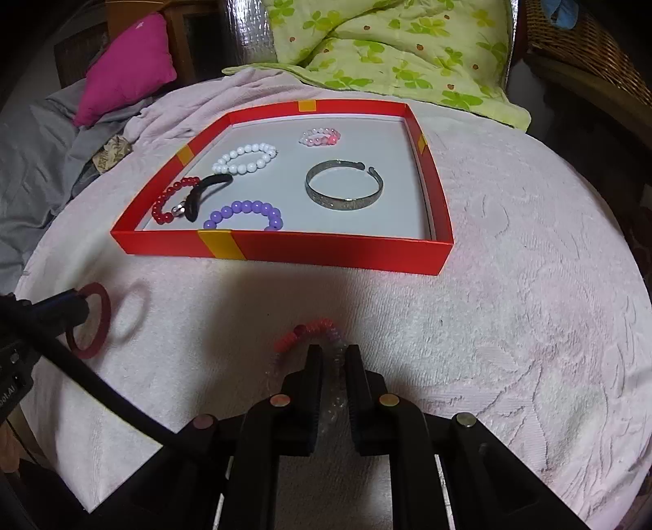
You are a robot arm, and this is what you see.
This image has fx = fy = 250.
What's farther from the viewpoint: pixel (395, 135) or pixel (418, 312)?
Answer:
Pixel (395, 135) is the farther one.
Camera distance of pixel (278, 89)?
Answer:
Roughly 372mm from the viewpoint.
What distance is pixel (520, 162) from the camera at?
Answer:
About 252mm from the camera.
